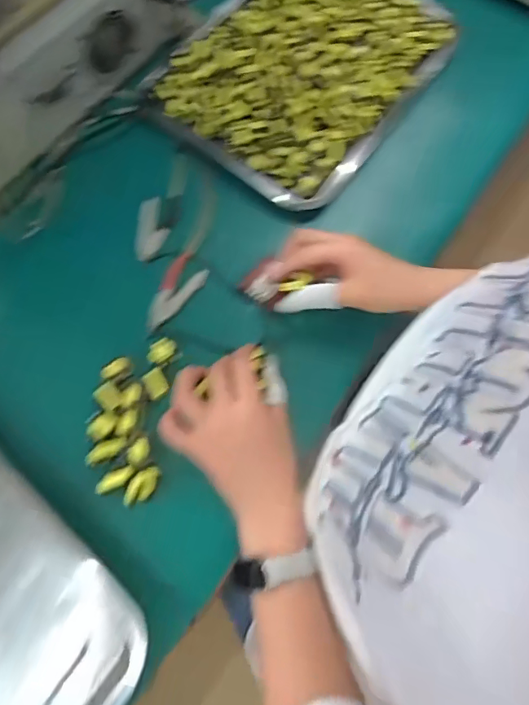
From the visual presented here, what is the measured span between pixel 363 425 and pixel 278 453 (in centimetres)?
14.2

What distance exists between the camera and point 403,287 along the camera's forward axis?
436 mm

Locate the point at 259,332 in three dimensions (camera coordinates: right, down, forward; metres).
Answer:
(-0.006, -0.030, 0.545)

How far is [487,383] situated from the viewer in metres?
0.278

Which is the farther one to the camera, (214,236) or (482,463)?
(214,236)

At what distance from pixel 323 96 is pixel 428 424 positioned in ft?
1.323

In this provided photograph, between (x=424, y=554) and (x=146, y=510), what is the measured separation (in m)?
0.318

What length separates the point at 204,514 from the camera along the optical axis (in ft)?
1.672

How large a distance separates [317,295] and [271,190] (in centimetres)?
14.8

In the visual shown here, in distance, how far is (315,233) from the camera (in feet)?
1.498

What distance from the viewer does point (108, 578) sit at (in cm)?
44.5

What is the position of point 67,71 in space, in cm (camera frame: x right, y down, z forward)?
(-21.6, -30.6, 45.7)

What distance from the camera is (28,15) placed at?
40.8 cm

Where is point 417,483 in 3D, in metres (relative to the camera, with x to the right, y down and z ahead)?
(0.074, 0.057, 0.261)

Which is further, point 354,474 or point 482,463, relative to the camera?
point 354,474

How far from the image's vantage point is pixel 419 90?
0.555 meters

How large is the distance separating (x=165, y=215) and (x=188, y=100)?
0.154 metres

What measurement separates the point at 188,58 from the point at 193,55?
10 millimetres

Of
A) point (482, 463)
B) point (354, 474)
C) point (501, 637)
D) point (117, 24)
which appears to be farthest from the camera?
point (117, 24)

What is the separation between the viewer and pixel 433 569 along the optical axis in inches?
9.16

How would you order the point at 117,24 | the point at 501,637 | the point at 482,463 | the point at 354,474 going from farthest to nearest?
1. the point at 117,24
2. the point at 354,474
3. the point at 482,463
4. the point at 501,637

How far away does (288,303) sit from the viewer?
0.461 meters

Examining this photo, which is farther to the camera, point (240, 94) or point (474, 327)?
point (240, 94)
